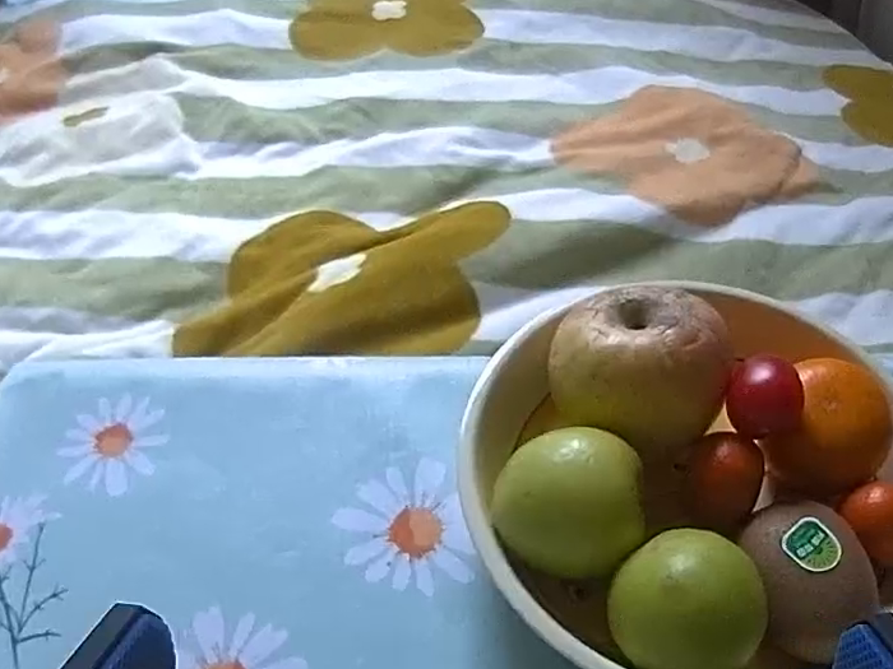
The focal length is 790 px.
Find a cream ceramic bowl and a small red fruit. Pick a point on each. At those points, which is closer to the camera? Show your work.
Cream ceramic bowl: pixel (509, 389), depth ≈ 31.9 cm
Small red fruit: pixel (764, 395), depth ≈ 27.9 cm
Compare the depths: 27.9 < 31.9
Closer: small red fruit
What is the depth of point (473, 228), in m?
0.674
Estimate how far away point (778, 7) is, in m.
1.178
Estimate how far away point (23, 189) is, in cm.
74.3
